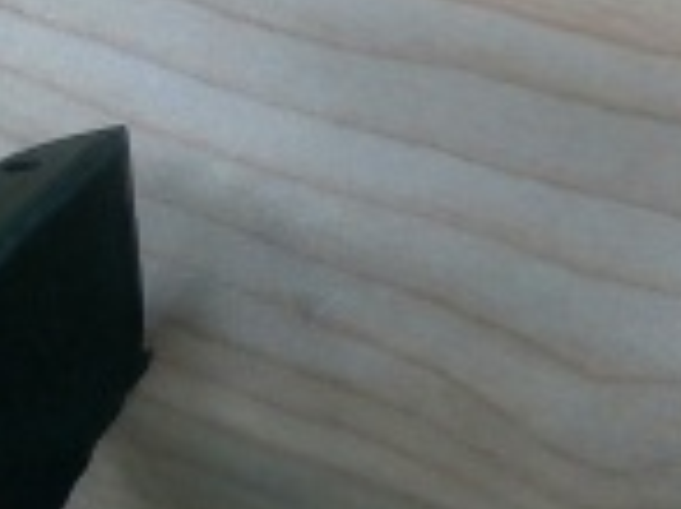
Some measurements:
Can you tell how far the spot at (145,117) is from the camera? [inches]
4.5 inches.
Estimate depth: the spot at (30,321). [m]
0.075 metres.
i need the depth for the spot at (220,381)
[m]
0.102 metres.
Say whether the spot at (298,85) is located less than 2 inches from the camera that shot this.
No.
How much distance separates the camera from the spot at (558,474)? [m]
0.095 metres.
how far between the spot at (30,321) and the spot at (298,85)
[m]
0.049 metres.
